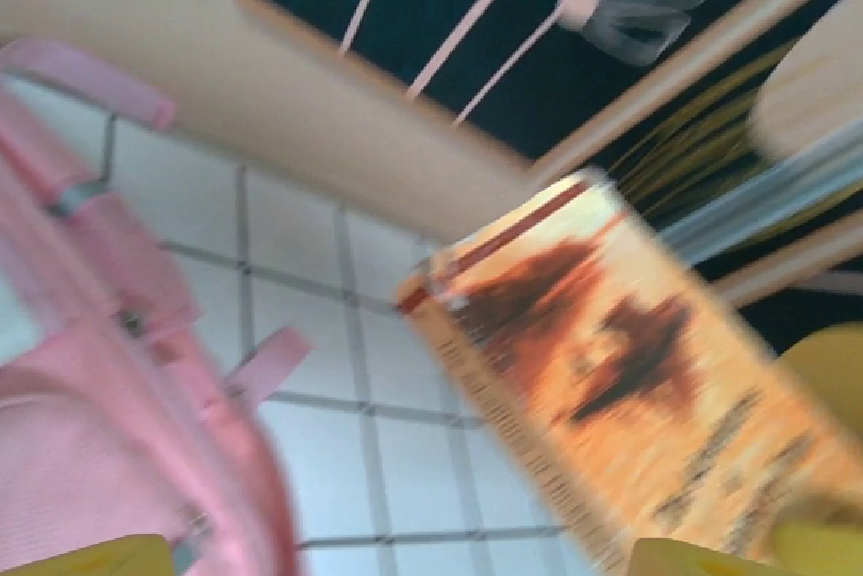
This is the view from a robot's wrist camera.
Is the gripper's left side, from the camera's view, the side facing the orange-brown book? no
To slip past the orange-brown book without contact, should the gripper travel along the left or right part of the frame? left
